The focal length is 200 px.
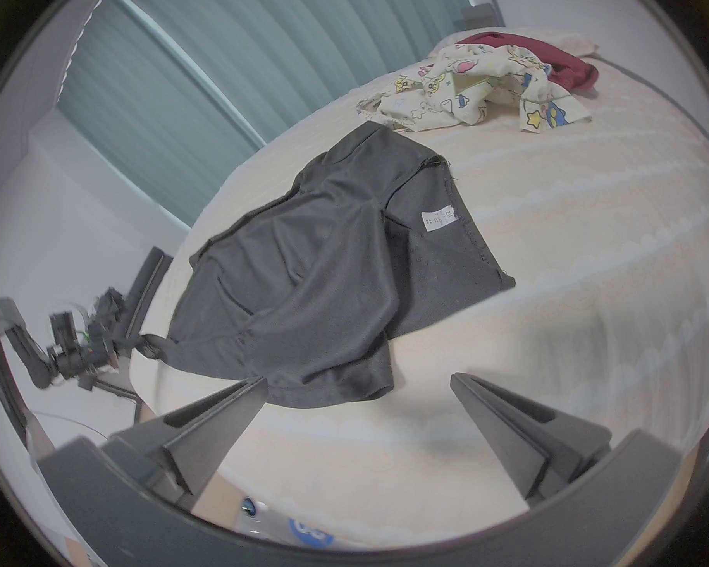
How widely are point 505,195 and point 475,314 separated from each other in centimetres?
11.7

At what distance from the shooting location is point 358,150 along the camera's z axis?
27.3 cm

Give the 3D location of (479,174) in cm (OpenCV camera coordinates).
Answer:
(12.9, -11.1, 17.0)

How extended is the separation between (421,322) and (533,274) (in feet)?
0.287

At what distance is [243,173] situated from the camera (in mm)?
891

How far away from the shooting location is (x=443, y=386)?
0.359 ft

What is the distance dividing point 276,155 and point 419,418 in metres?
0.869

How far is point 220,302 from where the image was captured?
0.288 meters

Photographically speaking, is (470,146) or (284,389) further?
(470,146)

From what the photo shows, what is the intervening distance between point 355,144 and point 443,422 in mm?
360

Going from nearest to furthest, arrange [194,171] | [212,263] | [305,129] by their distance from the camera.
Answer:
[212,263] → [305,129] → [194,171]

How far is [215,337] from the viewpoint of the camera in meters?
0.248

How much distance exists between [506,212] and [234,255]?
1.366ft

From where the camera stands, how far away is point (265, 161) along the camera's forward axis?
2.325ft

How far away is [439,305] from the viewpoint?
132 millimetres

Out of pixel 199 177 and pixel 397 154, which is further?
pixel 199 177

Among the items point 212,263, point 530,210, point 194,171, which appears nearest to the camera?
point 530,210

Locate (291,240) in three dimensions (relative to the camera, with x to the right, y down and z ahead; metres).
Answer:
(-0.084, -0.058, 0.260)

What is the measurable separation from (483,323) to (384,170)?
0.212 metres

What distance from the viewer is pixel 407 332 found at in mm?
136

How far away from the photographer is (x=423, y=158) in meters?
0.204

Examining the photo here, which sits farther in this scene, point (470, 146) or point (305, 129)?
point (305, 129)

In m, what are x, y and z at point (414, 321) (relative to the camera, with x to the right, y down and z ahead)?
(0.041, 0.026, 0.134)
